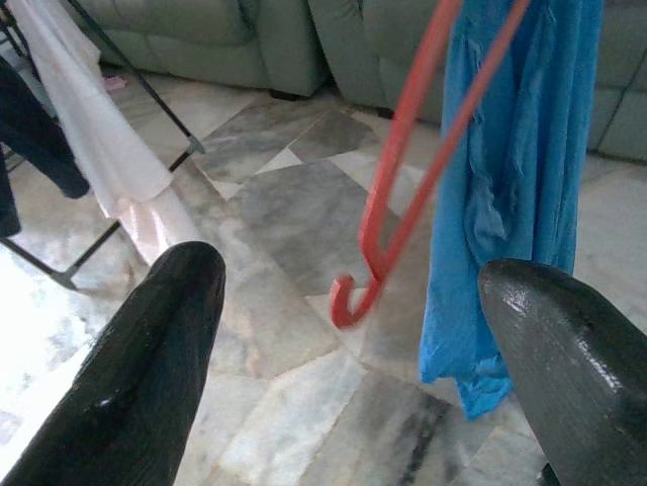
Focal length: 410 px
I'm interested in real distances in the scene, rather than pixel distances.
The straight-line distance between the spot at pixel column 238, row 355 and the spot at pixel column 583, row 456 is 86.8 cm.
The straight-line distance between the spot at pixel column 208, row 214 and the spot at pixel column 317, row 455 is 70.6 cm.
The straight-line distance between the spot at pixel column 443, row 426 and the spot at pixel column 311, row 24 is 105.6 cm.
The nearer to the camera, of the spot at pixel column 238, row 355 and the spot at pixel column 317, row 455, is the spot at pixel column 317, row 455.
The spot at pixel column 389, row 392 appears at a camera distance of 77.3 cm.
